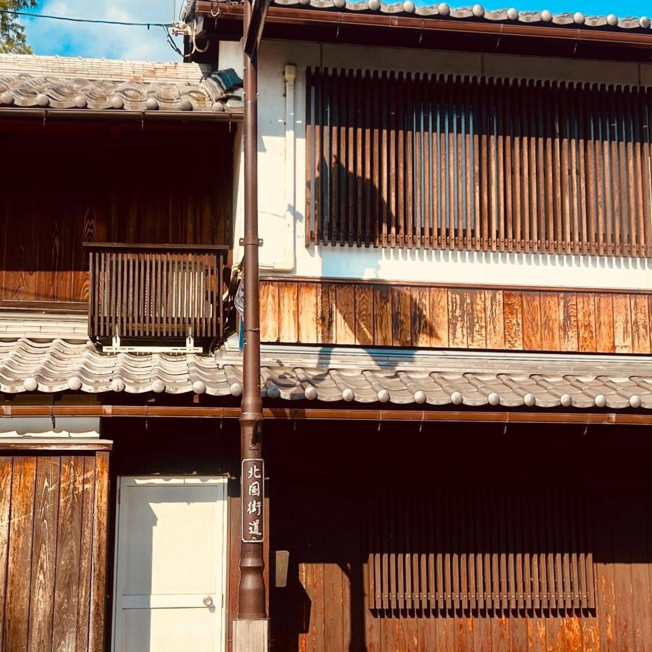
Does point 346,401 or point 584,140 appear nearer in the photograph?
point 346,401

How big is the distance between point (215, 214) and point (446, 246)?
2506 mm

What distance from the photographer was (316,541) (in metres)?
8.93

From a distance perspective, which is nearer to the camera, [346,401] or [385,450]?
[346,401]

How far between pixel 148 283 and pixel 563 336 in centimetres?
428

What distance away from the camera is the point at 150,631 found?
8.49m

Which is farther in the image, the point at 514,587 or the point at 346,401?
the point at 514,587

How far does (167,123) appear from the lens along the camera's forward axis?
943 centimetres

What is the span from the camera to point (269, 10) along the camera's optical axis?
922cm

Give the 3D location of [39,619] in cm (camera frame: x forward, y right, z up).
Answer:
(752, -232, -237)

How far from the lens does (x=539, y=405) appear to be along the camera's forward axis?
783cm

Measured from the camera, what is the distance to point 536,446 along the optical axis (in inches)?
369

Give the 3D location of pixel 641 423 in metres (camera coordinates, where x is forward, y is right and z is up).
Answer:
(8.07, 2.72, -0.84)

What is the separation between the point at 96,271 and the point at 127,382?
2.32 m

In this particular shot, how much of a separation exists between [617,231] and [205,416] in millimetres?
5007

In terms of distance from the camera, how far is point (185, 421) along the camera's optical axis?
25.4 feet

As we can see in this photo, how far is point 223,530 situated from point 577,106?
19.0ft

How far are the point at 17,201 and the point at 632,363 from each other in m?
6.67

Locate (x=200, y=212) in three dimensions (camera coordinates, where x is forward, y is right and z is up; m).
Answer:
(10.11, -1.36, 1.22)

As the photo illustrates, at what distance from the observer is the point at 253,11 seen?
22.6 feet

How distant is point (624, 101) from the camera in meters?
10.2
